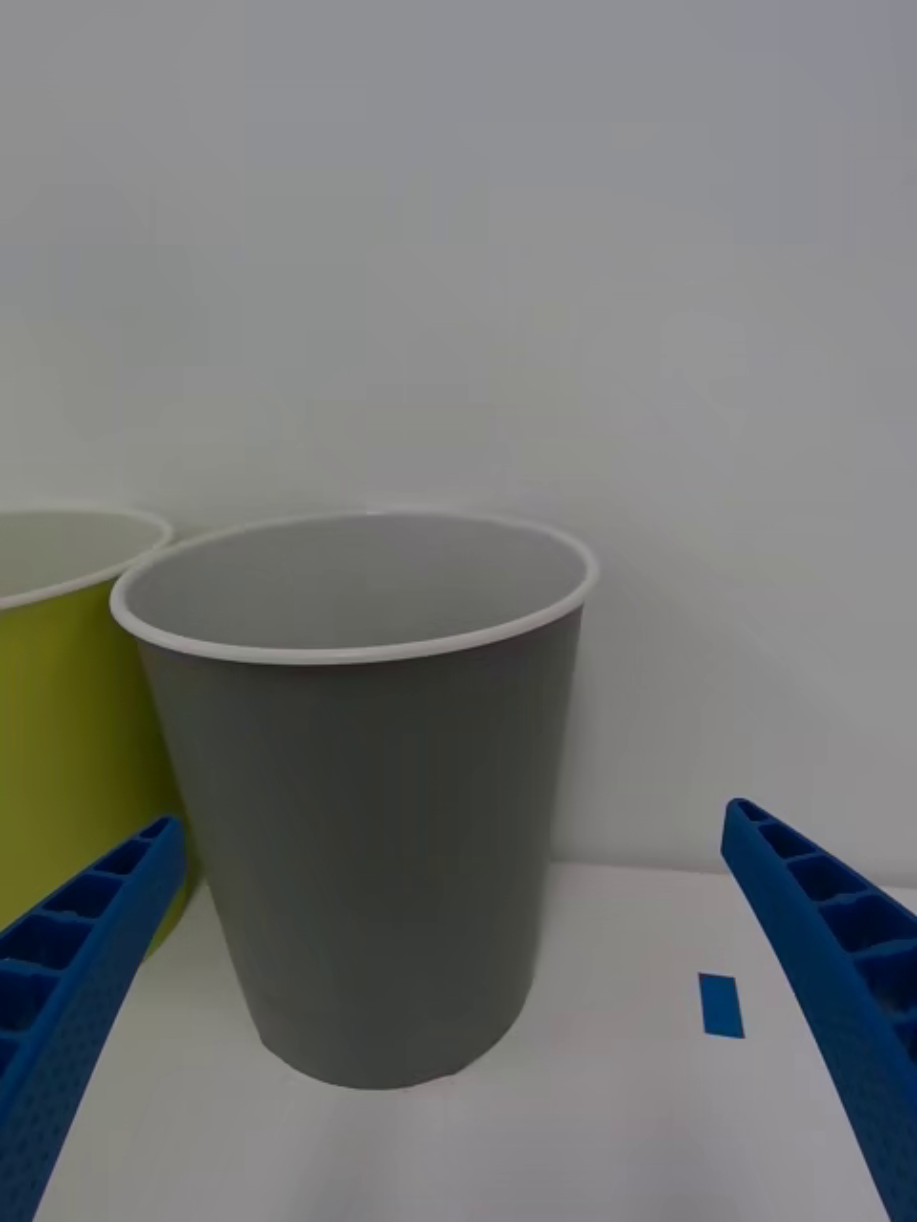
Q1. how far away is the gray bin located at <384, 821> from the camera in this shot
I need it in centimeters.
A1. Somewhere near 27.8 centimeters.

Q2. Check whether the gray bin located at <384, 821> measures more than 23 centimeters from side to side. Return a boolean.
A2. False

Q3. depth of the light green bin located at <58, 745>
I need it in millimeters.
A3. The camera is 336 millimeters from the light green bin located at <58, 745>.

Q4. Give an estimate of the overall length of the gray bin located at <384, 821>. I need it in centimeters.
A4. 28.0 centimeters or so.

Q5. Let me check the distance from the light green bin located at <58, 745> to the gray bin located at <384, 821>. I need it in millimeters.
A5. My estimate is 164 millimeters.

